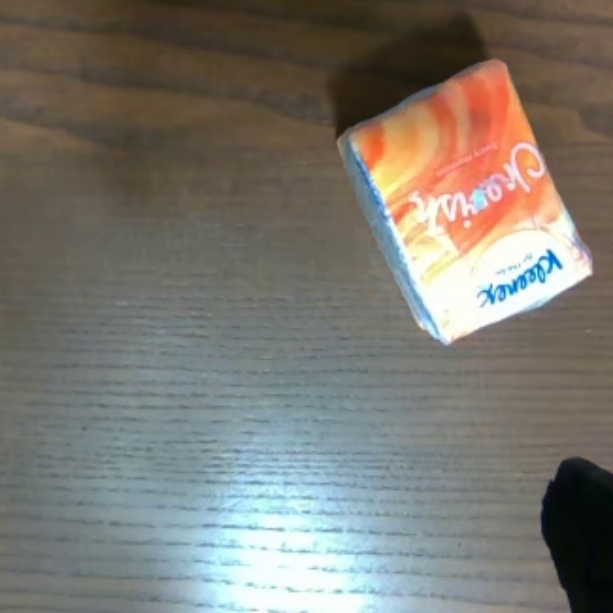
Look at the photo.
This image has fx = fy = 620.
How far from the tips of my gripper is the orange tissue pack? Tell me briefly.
About 5in.
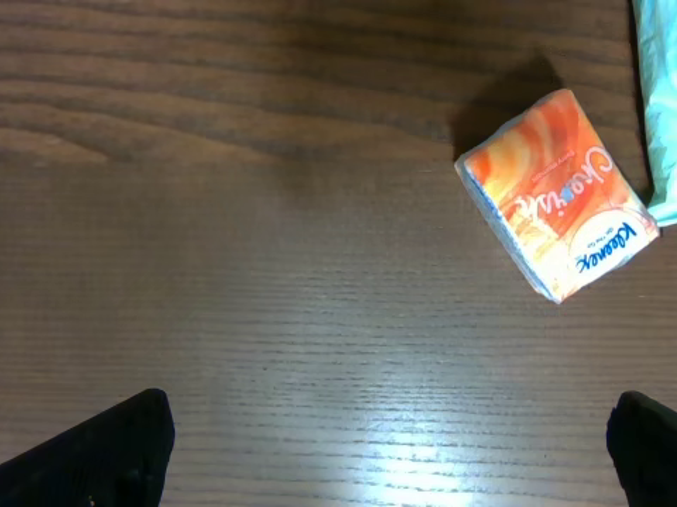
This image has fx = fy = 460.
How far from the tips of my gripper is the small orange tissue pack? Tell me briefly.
About 5in.
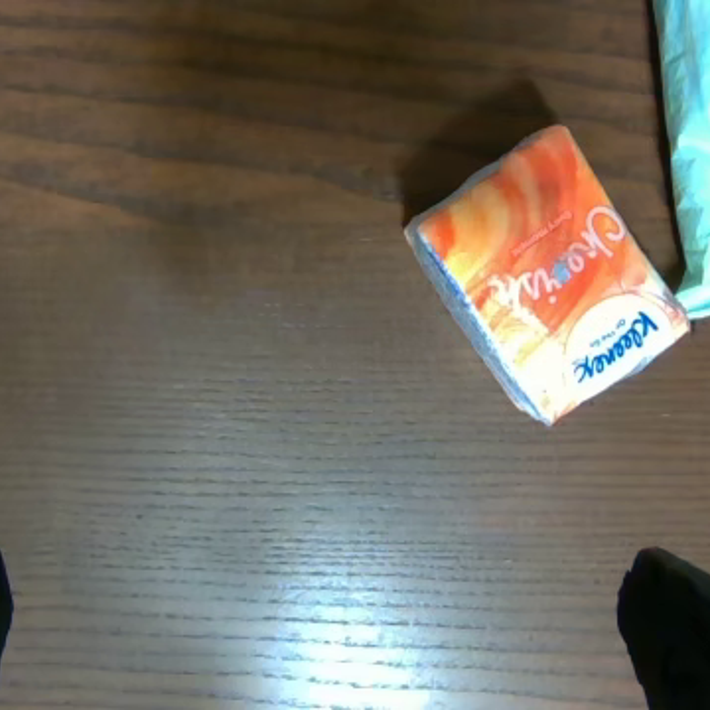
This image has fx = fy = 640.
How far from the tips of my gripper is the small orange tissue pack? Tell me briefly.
About 5in.
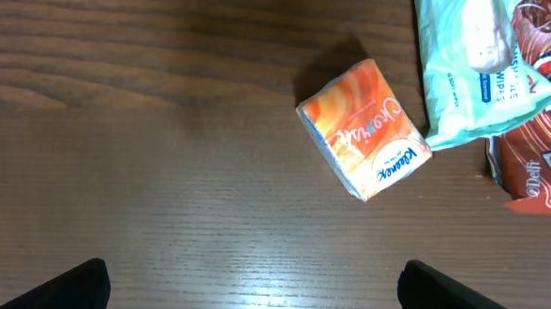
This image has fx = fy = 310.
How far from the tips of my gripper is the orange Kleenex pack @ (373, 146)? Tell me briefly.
About 5in.
